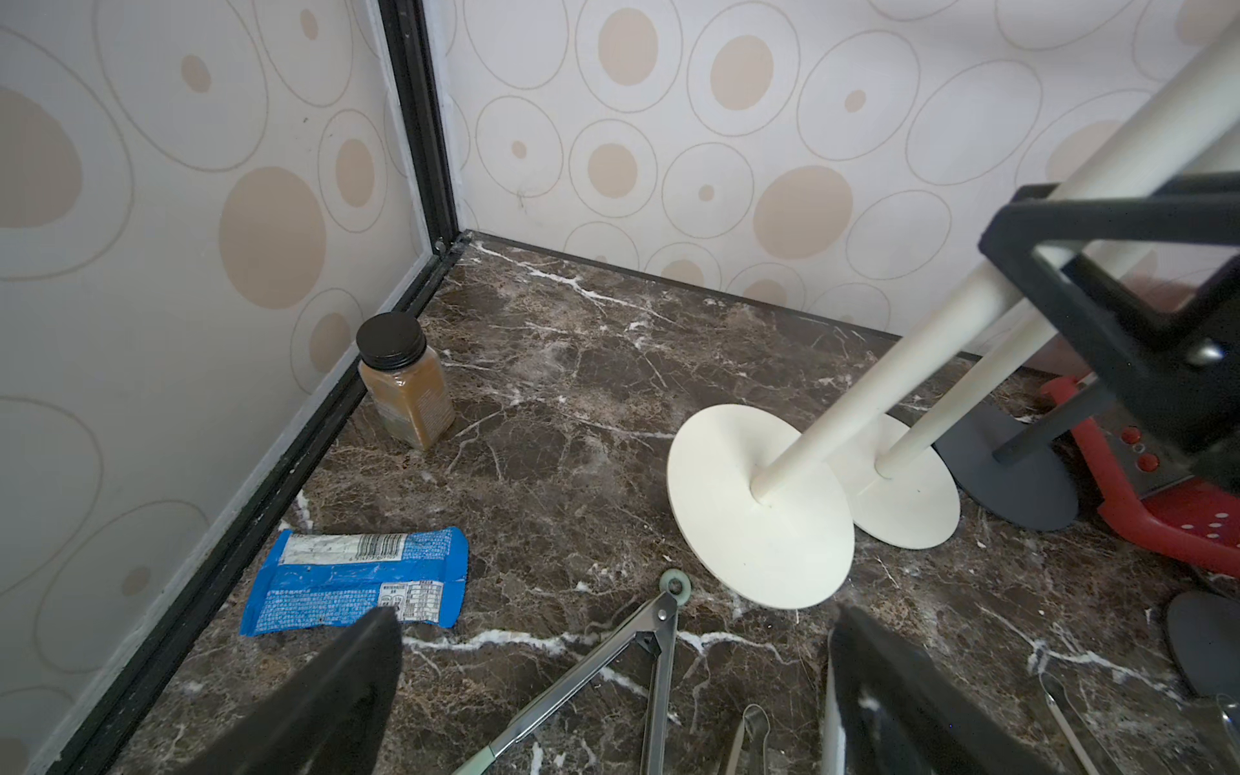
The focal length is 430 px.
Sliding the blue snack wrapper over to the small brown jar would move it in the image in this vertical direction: up.
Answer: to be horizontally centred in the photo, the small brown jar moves right.
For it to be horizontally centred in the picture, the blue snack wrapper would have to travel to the right.
